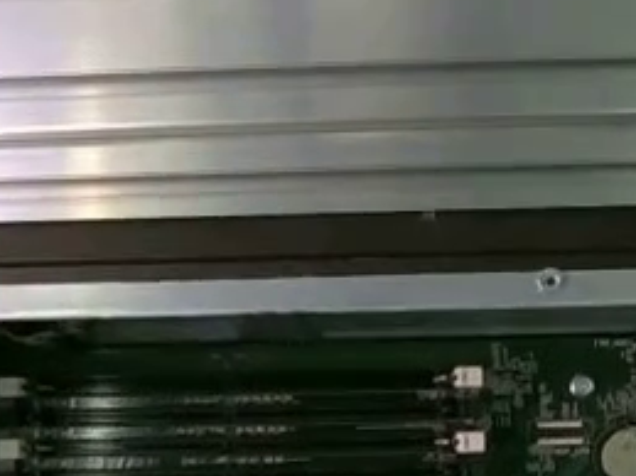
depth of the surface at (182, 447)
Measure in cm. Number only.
32.0

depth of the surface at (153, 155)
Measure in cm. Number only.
37.2

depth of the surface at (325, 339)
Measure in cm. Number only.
32.5

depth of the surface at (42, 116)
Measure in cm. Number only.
37.5

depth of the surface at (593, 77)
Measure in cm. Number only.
37.3

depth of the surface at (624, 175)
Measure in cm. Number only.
36.7

